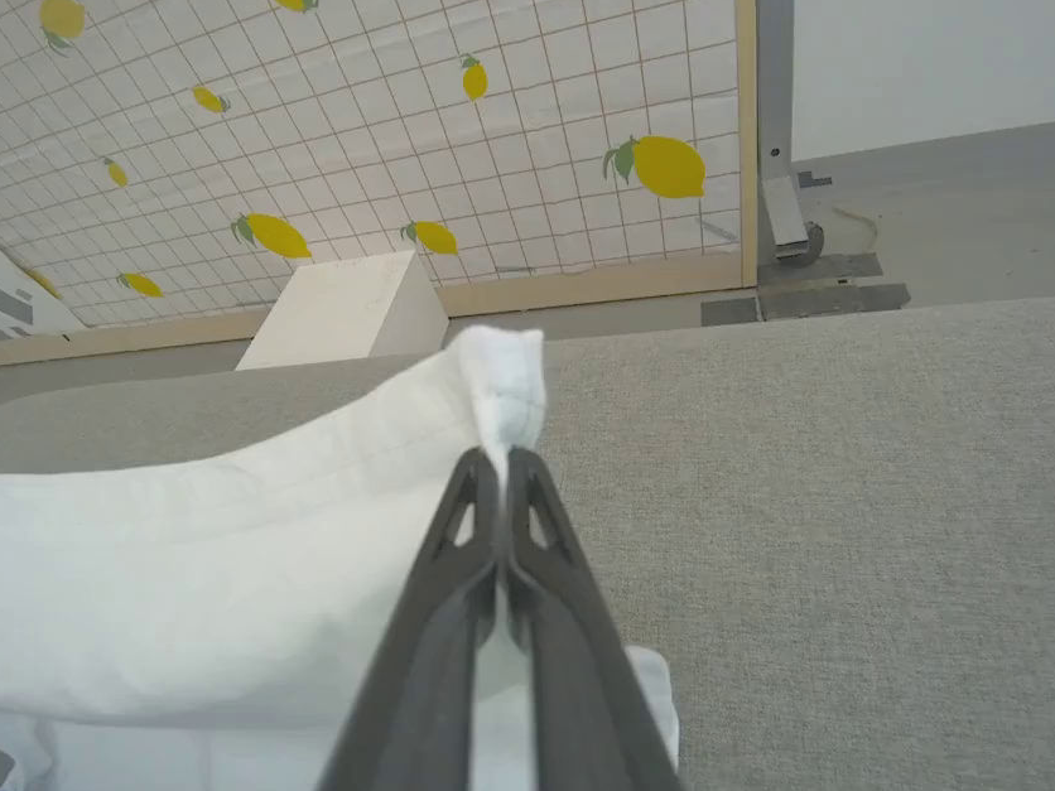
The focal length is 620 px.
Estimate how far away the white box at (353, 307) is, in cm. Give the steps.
True size ~ 26.1 cm
Opposite edges: (268, 315), (439, 300)
Size in the image = sqrt((439 - 268)**2 + (315 - 300)**2) = 172 px
Depth = focal length * true size / size in the image = 620 * 26.1 / 172 = 94.1 cm
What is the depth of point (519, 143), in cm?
75.7
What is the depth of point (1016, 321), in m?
0.29
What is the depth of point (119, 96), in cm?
82.7
